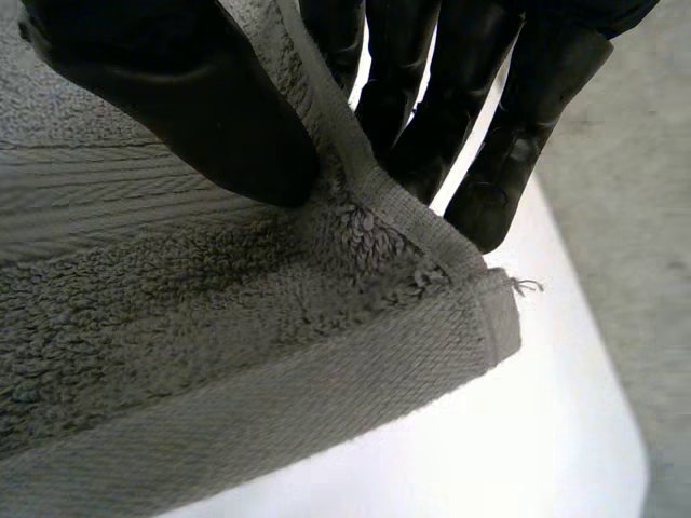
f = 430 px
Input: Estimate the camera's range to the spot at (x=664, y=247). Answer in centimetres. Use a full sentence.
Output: From the viewpoint of this photo, the spot at (x=664, y=247) is 49.8 cm away.
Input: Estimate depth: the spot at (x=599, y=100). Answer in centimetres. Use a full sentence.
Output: The distance from the camera to the spot at (x=599, y=100) is 51.3 cm.
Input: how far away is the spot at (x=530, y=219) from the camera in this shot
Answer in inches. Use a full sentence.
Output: The spot at (x=530, y=219) lies at roughly 19.9 in from the camera.
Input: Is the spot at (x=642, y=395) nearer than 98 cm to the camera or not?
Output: Yes.
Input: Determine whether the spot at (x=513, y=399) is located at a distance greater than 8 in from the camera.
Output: Yes.
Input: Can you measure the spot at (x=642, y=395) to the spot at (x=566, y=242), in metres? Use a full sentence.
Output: The Euclidean distance from the spot at (x=642, y=395) to the spot at (x=566, y=242) measures 0.218 m.
